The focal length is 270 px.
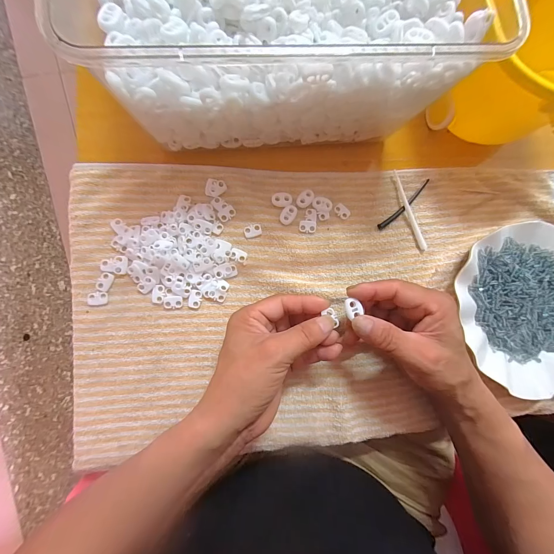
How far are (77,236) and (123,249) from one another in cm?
4.9

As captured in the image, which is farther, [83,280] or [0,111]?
[0,111]

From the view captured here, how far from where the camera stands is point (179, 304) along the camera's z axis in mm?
274

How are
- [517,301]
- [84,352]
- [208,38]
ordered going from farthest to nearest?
[517,301] → [84,352] → [208,38]

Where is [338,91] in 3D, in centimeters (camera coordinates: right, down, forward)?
(4.8, -14.4, 21.1)

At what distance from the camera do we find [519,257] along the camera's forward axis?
0.303m

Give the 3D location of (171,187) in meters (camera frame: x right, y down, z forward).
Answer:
(-0.111, -0.094, 0.287)

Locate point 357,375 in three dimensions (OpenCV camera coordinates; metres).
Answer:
(0.086, 0.105, 0.290)

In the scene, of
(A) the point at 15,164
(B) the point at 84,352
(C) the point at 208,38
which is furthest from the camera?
(A) the point at 15,164

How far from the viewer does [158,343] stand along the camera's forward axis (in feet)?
0.887

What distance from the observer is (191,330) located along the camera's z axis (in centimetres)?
27.6

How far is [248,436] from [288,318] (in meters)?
0.104

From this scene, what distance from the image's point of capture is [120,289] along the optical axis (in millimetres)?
271

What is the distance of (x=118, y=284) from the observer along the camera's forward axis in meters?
0.271

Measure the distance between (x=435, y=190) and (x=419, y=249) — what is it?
74mm

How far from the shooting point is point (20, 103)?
0.777 m

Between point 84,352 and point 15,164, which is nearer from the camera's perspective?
point 84,352

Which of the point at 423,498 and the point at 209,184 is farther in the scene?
the point at 423,498

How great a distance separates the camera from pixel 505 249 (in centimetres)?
30.4

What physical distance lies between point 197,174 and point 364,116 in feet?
0.572

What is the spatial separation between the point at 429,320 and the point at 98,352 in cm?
30.4

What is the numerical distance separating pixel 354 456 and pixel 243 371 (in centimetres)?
24.4

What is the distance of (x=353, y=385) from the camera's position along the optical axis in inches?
11.36
